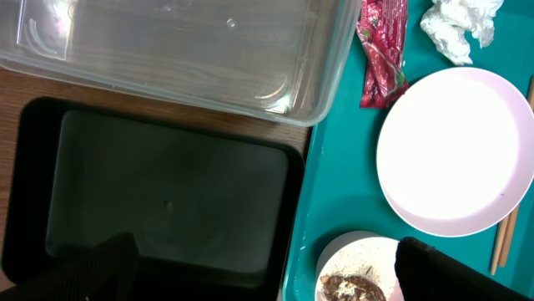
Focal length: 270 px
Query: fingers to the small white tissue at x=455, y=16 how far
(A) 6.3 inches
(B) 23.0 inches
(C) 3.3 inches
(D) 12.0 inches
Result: (D)
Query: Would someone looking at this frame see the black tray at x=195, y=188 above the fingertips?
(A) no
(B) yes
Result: (B)
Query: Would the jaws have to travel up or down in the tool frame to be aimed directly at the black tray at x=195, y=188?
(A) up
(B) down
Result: (B)
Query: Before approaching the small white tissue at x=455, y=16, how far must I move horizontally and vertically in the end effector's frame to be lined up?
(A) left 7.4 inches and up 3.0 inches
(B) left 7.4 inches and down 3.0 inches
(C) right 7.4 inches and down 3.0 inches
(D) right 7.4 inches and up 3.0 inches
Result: (D)
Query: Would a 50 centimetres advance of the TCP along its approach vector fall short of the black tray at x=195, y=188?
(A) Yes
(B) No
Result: (B)
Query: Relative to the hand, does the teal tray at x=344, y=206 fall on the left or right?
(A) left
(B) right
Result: (B)
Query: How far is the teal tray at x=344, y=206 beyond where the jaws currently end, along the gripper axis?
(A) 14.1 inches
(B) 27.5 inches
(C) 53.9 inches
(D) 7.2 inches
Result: (D)
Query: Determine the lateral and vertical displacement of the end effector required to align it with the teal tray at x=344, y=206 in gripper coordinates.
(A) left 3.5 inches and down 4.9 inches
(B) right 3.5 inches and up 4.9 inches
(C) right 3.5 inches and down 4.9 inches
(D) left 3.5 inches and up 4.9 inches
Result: (C)
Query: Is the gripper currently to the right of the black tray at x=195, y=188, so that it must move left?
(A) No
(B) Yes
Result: (B)
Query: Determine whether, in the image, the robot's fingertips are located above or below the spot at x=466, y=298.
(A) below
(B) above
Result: (B)
